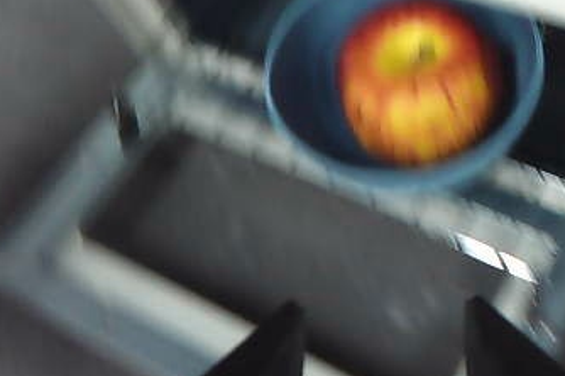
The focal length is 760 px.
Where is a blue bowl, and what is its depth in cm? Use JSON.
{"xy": [312, 29], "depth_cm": 34.4}
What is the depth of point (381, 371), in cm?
39.3
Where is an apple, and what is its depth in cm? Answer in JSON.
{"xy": [418, 68], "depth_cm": 31.2}
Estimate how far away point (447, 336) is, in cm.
39.7
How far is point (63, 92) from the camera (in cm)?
51.9
